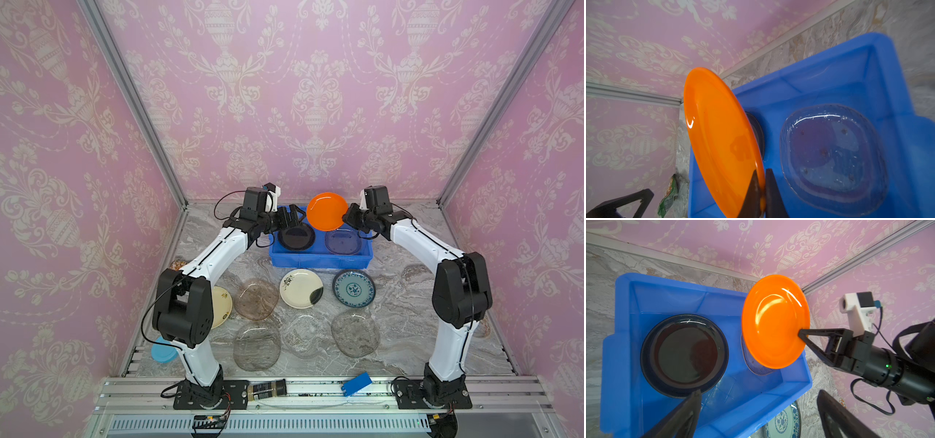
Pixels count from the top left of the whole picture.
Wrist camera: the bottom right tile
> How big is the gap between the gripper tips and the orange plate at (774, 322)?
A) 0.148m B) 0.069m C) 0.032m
A
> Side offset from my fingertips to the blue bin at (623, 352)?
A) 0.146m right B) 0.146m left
B
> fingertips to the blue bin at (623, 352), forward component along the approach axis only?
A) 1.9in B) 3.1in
A
